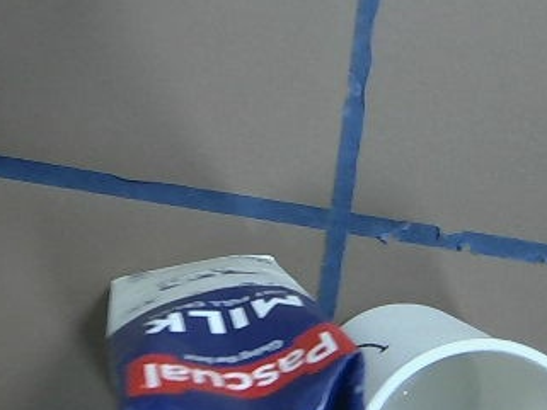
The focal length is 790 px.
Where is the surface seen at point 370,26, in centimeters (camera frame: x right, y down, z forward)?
(4.4, -8.2, 36.6)

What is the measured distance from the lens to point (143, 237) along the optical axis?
0.354 meters

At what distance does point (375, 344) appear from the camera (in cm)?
32.7

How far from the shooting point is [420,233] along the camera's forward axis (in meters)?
0.378

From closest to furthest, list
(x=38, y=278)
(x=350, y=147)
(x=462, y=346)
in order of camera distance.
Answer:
(x=462, y=346), (x=38, y=278), (x=350, y=147)

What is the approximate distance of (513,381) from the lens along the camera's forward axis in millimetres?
330

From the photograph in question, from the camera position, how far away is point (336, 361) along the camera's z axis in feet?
0.718

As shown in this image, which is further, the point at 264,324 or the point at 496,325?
the point at 496,325

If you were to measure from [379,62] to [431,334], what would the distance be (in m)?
0.126

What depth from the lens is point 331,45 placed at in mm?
363

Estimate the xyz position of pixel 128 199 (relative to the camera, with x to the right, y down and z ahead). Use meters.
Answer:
(-0.065, -0.002, 0.351)

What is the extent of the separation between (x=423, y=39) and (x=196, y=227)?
0.443 ft

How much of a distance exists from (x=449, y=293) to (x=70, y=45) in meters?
0.207

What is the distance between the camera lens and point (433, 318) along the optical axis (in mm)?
348

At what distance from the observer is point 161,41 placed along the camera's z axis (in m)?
0.348

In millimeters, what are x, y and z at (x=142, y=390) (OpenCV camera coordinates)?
(-34, 48, 208)

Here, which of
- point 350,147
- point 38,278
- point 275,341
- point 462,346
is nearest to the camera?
point 275,341

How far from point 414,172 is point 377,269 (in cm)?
4.8

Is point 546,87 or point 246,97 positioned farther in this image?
point 546,87

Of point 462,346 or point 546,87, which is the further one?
point 546,87

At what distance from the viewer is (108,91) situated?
345 millimetres

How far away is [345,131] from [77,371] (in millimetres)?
162

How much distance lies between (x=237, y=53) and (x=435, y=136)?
9.9cm
